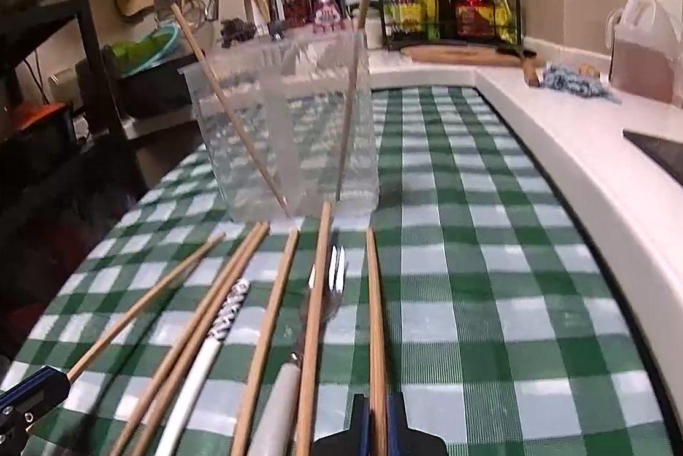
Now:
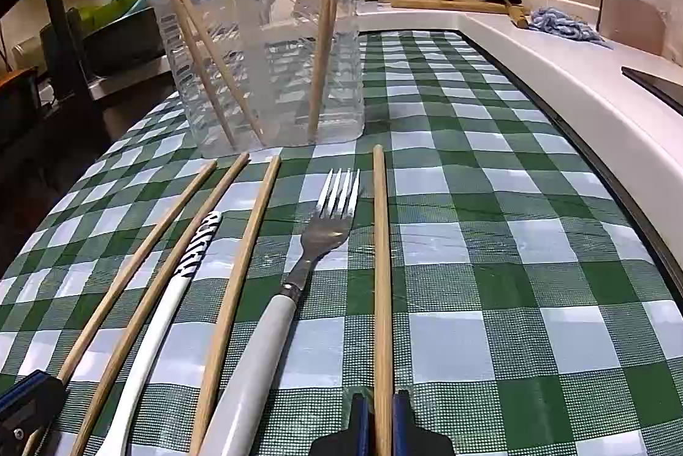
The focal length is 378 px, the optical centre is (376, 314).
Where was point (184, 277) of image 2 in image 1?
[217, 340]
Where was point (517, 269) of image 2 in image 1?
[499, 347]
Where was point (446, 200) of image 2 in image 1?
[444, 280]
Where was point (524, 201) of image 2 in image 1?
[514, 280]
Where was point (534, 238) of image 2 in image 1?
[518, 317]
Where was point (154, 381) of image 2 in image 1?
[190, 427]
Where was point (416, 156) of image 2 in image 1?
[422, 233]
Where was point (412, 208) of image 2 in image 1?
[413, 287]
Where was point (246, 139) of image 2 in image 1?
[271, 206]
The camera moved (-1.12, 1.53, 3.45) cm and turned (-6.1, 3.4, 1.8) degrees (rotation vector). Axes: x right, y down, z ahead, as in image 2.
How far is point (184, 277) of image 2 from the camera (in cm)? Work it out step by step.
In image 1: (217, 340)
Lens distortion: too large to triangulate
Estimated depth ≈ 17.5 cm
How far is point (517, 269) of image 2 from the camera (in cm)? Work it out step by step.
In image 1: (499, 347)
Lens distortion: too large to triangulate
Estimated depth ≈ 16.8 cm
